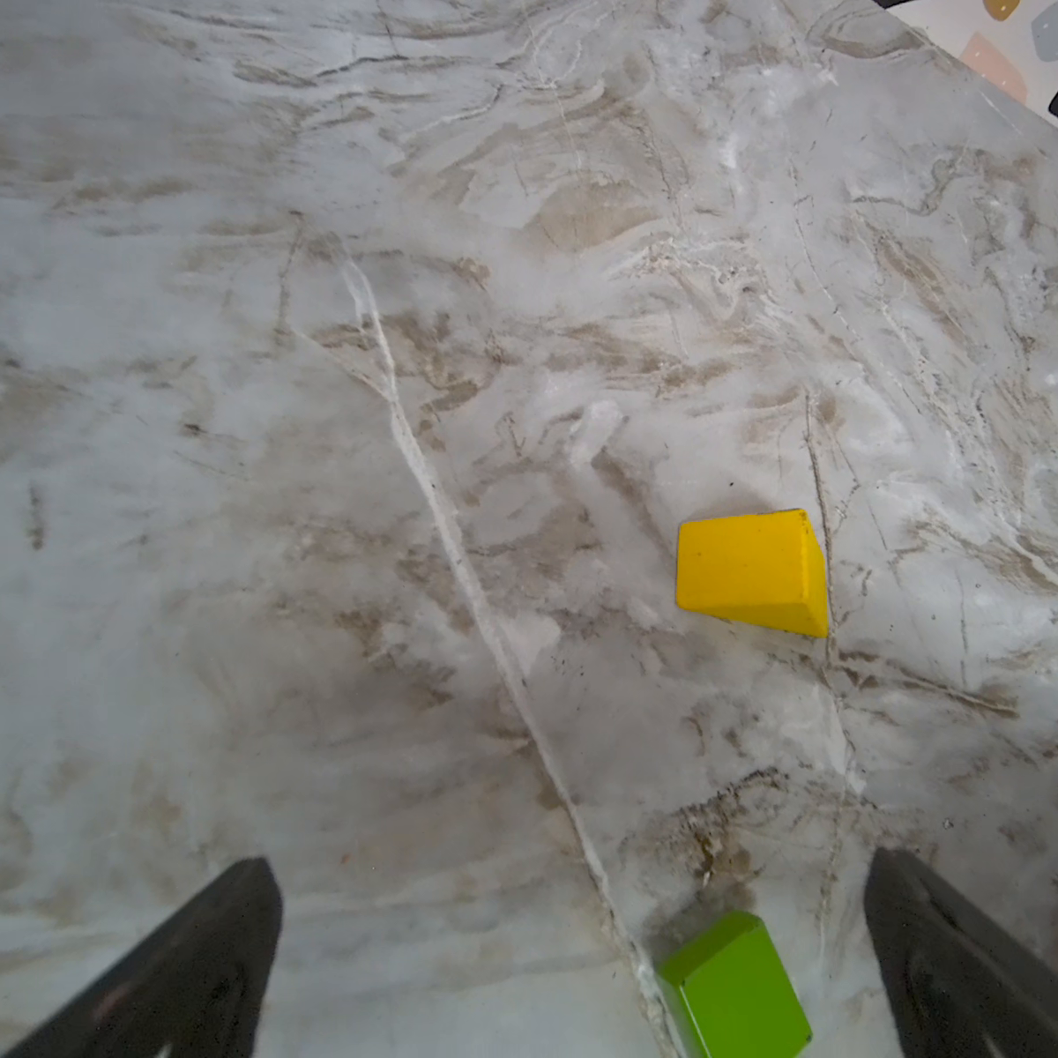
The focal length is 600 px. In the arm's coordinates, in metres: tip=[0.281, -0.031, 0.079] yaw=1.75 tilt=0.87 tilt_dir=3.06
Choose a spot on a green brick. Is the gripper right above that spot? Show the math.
Green brick: pixel (735, 984)
Going straight down, the gripper lands at: (492, 861)
Error right in the image ≈ 0.062 m
Error up in the image ≈ -0.028 m
Image right, in the arm's axes = (cos(yaw), sin(yaw)) = (cos(1.75), sin(1.75)) = (-0.178, 0.984)
Image up, in the arm's axes = (-sin(yaw), cos(yaw)) = (-0.984, -0.178)
Move = error right × image right + error up × image up = 0.062 × (-0.178, 0.984) + (-0.028) × (-0.984, -0.178) = (0.017, 0.066) m
Goal = tip + move = (0.281, -0.031) + (0.017, 0.066) = (0.298, 0.035) m
Length of the move = √(0.017² + 0.066²) = 0.068 m
Lined up (within 0.02 m)? 0.068 ≥ 0.02, so no
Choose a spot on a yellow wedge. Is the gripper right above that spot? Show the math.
Yellow wedge: pixel (748, 571)
Going straight down, the gripper lands at: (492, 861)
Error right in the image ≈ 0.076 m
Error up in the image ≈ 0.077 m
Image right, in the arm's axes = (cos(yaw), sin(yaw)) = (cos(1.75), sin(1.75)) = (-0.178, 0.984)
Image up, in the arm's axes = (-sin(yaw), cos(yaw)) = (-0.984, -0.178)
Move = error right × image right + error up × image up = 0.076 × (-0.178, 0.984) + 0.077 × (-0.984, -0.178) = (-0.089, 0.061) m
Goal = tip + move = (0.281, -0.031) + (-0.089, 0.061) = (0.192, 0.030) m
Length of the move = √((-0.089)² + 0.061²) = 0.108 m
Lined up (within 0.02 m)? 0.108 ≥ 0.02, so no
